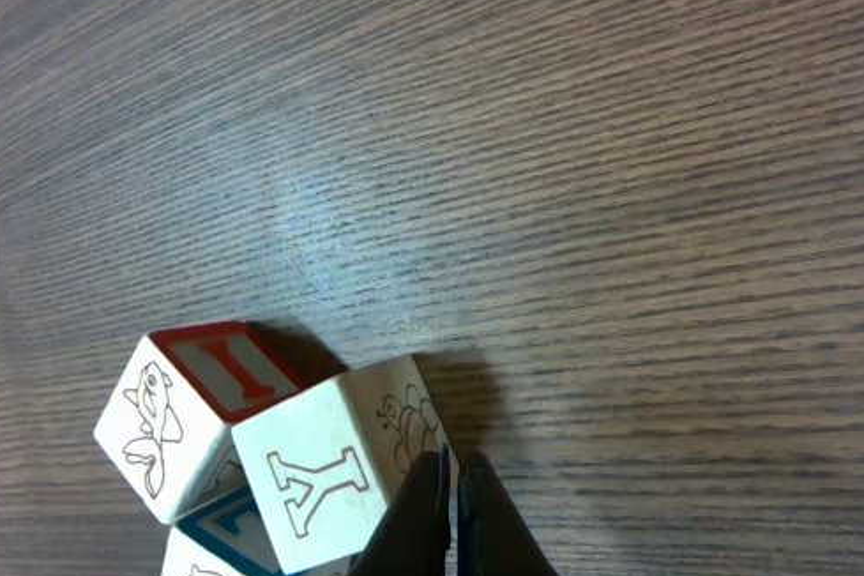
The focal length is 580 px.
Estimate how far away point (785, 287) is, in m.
0.10
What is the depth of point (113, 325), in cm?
16.9
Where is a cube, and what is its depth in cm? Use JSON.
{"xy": [329, 447], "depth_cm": 10.3}
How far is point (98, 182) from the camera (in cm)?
17.1
